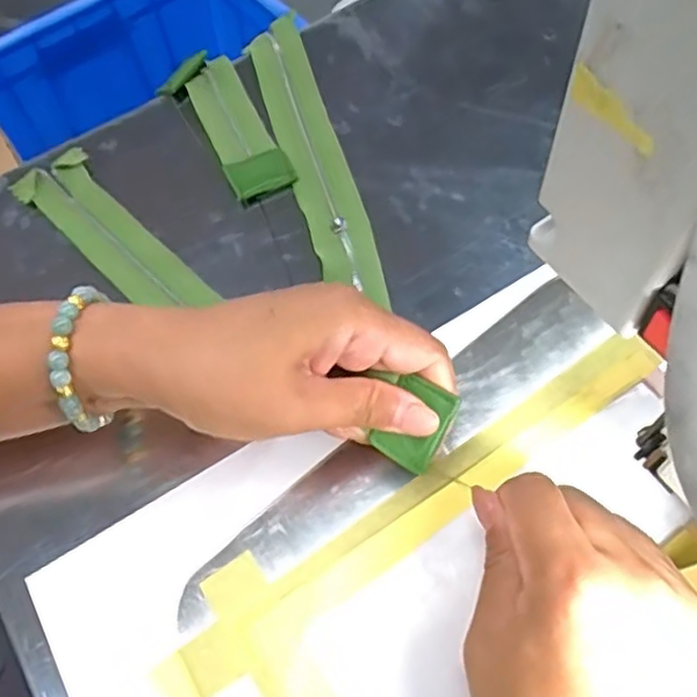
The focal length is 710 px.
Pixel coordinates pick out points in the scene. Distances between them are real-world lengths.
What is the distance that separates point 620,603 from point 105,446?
24.7 cm

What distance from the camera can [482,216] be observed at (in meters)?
0.372

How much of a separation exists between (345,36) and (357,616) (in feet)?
1.155

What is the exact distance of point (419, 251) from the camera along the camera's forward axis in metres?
0.366

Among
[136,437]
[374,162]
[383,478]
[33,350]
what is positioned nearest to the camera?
[33,350]

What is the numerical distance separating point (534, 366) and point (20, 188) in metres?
0.296

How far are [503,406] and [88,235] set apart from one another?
0.238 metres

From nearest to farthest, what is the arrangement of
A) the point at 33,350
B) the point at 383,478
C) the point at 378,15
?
the point at 33,350 < the point at 383,478 < the point at 378,15

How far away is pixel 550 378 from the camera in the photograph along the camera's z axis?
323mm

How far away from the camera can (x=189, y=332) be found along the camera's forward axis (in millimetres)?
266

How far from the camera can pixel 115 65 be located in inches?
33.19

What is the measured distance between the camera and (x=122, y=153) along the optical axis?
0.419m

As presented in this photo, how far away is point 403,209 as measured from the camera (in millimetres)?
380

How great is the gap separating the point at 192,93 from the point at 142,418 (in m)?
0.205

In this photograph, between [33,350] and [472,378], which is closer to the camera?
[33,350]

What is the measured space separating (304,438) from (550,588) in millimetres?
132

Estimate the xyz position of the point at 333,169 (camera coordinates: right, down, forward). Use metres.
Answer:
(-0.008, -0.100, 0.395)

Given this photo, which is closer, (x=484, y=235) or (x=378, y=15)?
(x=484, y=235)

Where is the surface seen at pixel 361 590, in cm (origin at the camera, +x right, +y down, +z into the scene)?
(0.5, 9.8, 28.6)

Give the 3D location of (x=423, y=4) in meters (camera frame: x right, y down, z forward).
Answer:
(0.049, -0.225, 0.461)

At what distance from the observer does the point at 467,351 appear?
1.094 feet

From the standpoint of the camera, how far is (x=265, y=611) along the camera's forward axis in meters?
0.283

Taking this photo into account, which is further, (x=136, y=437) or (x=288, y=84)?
(x=288, y=84)
